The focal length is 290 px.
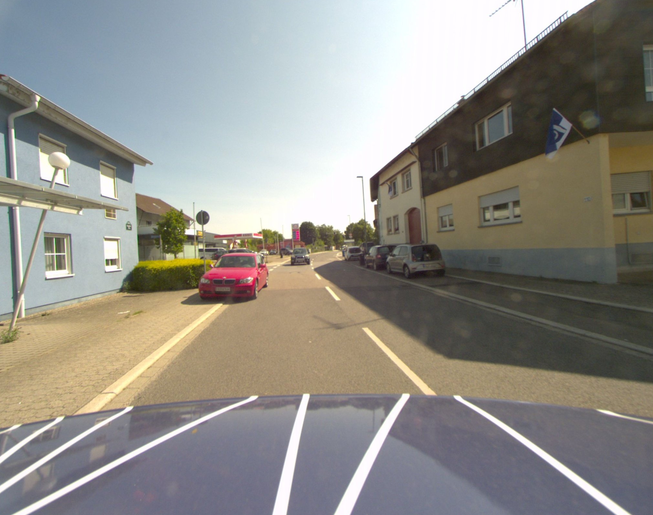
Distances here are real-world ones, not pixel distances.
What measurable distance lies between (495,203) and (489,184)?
781 mm

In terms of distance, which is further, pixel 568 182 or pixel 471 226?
pixel 471 226

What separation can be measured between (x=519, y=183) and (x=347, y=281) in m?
7.70

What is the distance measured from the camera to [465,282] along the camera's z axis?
1163cm

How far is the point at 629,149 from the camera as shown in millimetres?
9766

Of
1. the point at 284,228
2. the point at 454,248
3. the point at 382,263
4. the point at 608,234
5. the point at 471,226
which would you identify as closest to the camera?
the point at 608,234

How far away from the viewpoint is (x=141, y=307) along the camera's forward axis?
857 centimetres

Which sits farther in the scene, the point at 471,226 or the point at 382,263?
the point at 382,263

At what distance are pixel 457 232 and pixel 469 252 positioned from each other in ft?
4.33

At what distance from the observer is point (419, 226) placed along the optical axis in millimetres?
19480

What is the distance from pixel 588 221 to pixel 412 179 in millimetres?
11339

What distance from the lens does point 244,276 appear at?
9.08 m

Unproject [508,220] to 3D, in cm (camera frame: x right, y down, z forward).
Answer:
(716, -148, 1222)

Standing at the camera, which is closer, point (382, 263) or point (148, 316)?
point (148, 316)

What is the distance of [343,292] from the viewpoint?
1102 centimetres

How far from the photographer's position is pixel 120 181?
11223 millimetres

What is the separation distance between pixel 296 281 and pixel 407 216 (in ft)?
34.2

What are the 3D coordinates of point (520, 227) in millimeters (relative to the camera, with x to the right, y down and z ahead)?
(7020, -1102, 11223)

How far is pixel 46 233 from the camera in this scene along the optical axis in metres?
7.67

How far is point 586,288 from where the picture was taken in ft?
29.7

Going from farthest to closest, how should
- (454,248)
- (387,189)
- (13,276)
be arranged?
(387,189) → (454,248) → (13,276)

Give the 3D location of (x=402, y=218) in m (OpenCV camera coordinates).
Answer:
(5.35, -2.86, 21.56)

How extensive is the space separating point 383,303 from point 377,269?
8866mm
